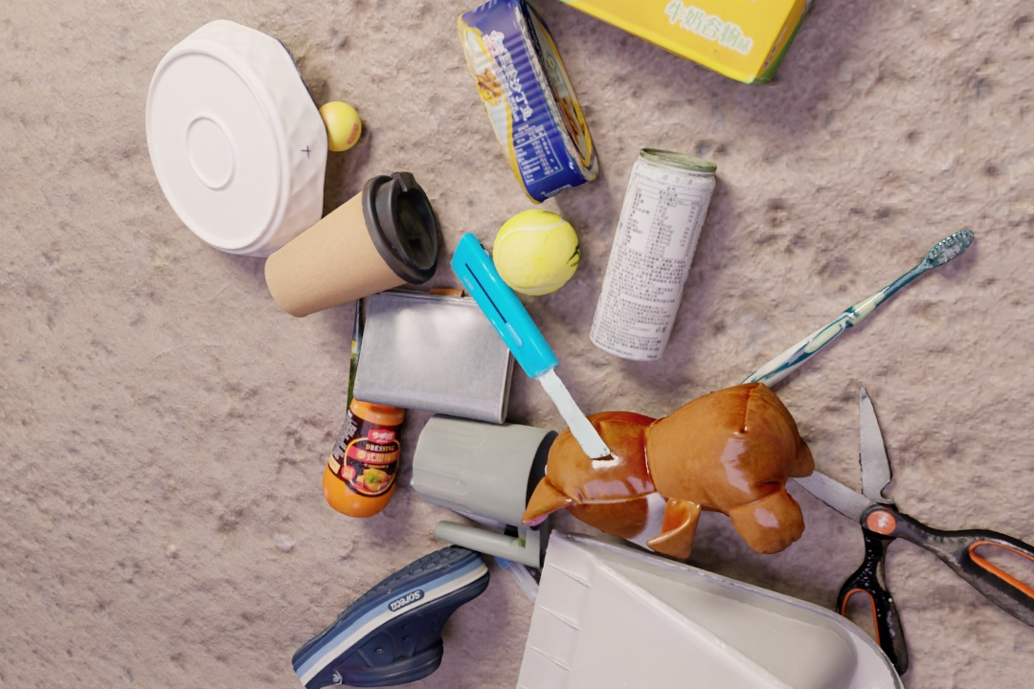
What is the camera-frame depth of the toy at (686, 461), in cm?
63.7
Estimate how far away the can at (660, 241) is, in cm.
63.6
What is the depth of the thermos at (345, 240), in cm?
72.3
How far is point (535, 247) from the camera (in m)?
0.638
